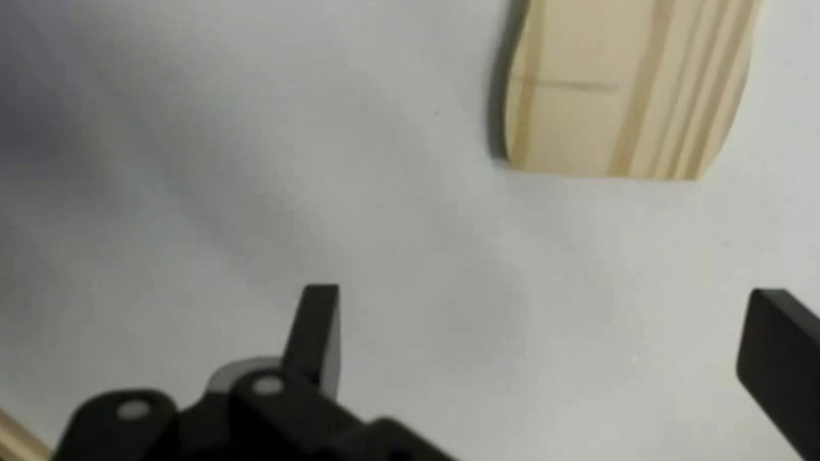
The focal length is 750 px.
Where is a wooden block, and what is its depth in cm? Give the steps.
Position in the image: (636, 45)
Opposite edges: (508, 23), (749, 71)
Size in pixels = √((749 - 508)² + (71 - 23)²) = 246 px
Physical size ≈ 6.8 cm
Depth = focal length × physical size / size in pixels = 750 × 6.8 / 246 = 20.7 cm
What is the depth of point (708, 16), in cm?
19.9
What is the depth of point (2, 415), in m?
0.25
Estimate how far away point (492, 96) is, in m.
0.21
